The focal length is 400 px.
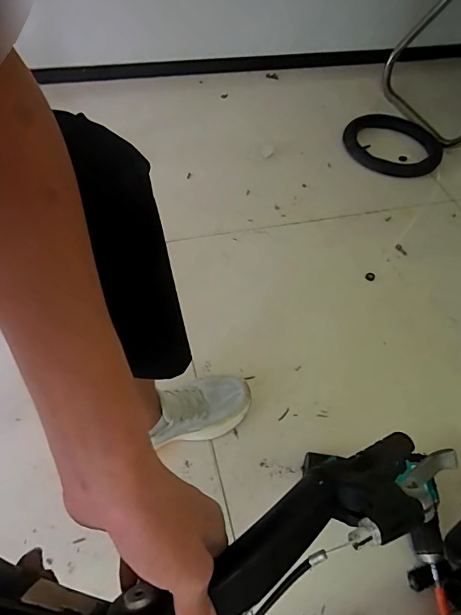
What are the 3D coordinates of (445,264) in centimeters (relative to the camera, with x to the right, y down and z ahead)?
(51.1, -10.2, 95.8)

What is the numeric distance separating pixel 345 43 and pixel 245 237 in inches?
36.97

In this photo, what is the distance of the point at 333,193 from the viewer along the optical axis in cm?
106.9

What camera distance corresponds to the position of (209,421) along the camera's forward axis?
64.7 cm

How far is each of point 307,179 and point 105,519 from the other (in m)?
1.022

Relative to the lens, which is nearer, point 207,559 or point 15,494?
point 207,559

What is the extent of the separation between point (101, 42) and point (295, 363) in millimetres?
1051

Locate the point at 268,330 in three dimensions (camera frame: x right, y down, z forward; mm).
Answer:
(78, 47, 833)

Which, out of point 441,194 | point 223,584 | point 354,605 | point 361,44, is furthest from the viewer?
point 361,44

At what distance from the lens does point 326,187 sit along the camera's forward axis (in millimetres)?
1075

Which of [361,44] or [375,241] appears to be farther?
[361,44]

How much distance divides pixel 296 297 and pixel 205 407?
36.9cm

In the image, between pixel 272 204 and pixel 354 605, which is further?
pixel 272 204

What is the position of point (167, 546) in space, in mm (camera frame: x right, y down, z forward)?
(-31, 118, 199)

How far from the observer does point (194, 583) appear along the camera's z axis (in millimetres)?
204

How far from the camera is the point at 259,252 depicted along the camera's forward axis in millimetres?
950

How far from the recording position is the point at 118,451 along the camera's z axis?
0.197 metres

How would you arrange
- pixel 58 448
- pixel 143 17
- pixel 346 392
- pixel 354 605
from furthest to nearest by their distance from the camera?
pixel 143 17 → pixel 346 392 → pixel 354 605 → pixel 58 448

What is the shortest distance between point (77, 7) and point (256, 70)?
609 millimetres

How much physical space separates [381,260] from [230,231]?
375 millimetres

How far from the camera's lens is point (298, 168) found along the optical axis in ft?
3.647

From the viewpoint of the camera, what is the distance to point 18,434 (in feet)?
2.219

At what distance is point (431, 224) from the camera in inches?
40.70
